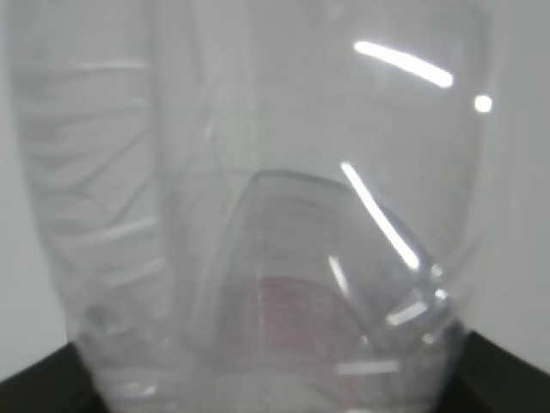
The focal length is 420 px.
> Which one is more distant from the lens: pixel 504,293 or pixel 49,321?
pixel 49,321
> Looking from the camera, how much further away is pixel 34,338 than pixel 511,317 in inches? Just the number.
2.1
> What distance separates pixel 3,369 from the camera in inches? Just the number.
14.0
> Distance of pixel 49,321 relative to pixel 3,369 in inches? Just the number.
1.9
